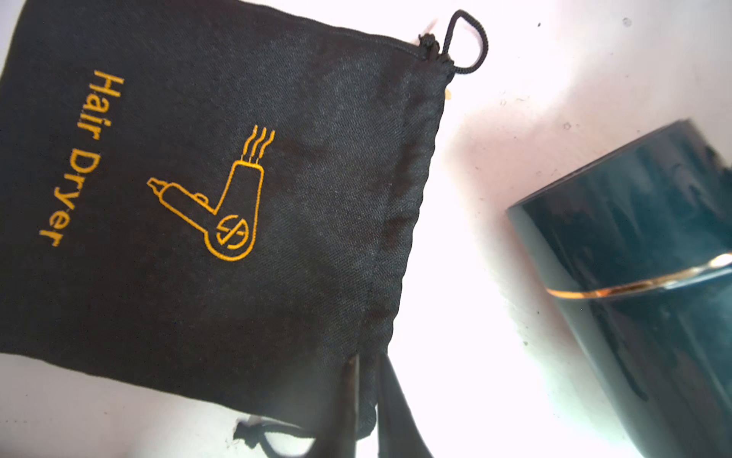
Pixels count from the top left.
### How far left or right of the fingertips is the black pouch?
left by 8.5 cm

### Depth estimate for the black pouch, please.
~14.6 cm

